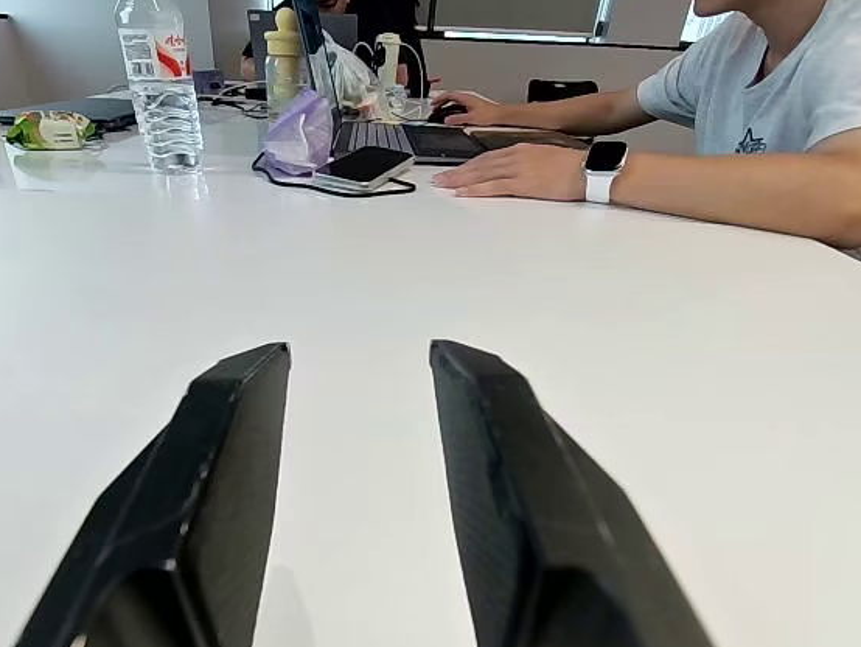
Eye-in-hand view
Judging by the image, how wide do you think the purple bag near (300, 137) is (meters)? 0.077 m or so.
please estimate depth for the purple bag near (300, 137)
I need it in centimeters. Approximately 56.1 cm.
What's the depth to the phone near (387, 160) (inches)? That's 23.9 in.
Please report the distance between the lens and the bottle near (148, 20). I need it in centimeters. I'd estimate 51.0 cm.
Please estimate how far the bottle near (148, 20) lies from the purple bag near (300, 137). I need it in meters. 0.196 m or so.
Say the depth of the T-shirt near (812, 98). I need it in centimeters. Around 53.2 cm.
